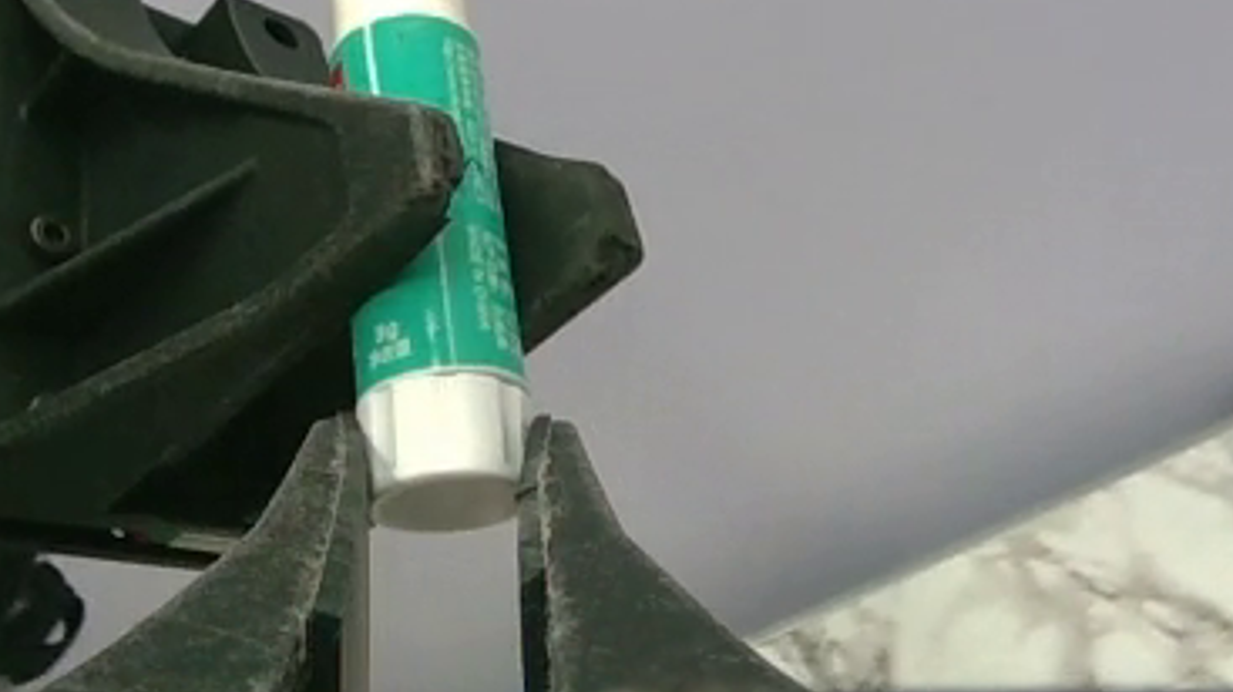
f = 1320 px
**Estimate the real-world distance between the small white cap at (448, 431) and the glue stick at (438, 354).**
0.9 cm

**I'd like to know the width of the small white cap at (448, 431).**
1.6 cm

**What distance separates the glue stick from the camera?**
13.9 cm

